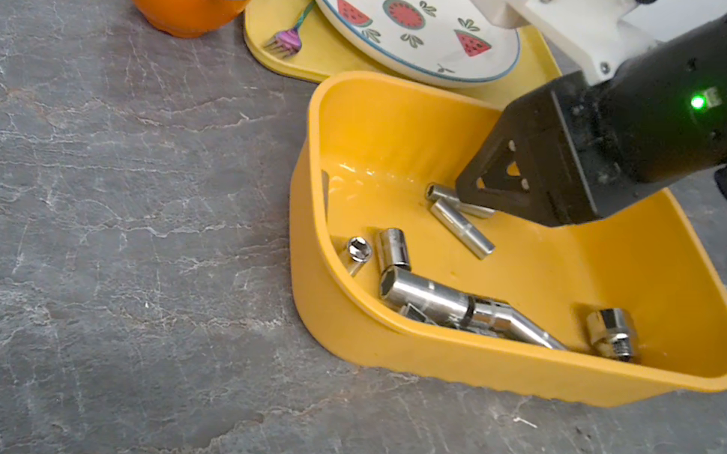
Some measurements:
1. Which one is closer to the lens, the point at (477, 353) or the point at (421, 297), in this image?
point at (477, 353)
2. Give me the depth of the point at (160, 431). Give it in centimeters.
20.9
3. i need the depth for the point at (17, 224)
Give it in centimeters.
22.8
4. How far is the point at (440, 250) from me, looking through this camera? Give it in centimeters.
35.7
